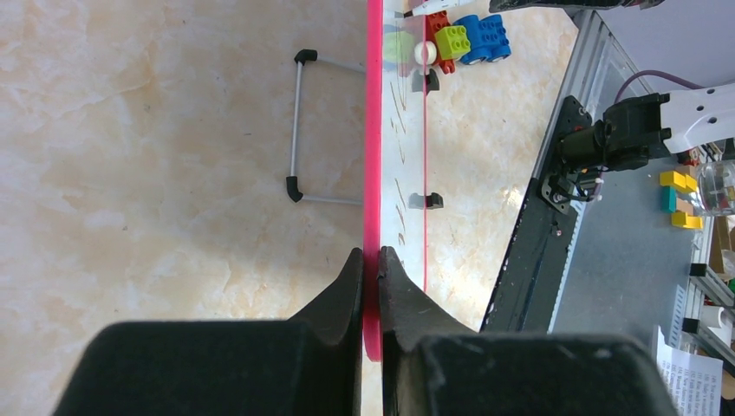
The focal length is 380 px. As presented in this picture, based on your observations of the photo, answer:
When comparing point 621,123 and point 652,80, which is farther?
point 652,80

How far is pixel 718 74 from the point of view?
0.703m

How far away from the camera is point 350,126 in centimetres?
40.8

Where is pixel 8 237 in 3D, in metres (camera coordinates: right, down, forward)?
(-0.256, 0.020, 0.259)

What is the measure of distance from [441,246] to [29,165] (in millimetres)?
391

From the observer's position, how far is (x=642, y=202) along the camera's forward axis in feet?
2.359

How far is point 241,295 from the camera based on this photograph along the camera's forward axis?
1.097 ft

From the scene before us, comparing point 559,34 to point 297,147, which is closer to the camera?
point 297,147

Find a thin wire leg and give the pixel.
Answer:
[295, 130]

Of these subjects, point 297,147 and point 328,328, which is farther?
point 297,147

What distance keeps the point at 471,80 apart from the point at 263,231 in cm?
35.1

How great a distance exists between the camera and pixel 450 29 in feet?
1.428

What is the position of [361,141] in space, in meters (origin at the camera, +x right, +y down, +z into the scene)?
(-0.013, -0.073, 0.414)

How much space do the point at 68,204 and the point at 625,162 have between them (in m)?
0.608

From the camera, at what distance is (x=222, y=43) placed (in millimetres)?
346

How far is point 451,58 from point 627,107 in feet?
0.800

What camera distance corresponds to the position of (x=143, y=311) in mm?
295

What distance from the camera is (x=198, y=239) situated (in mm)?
321
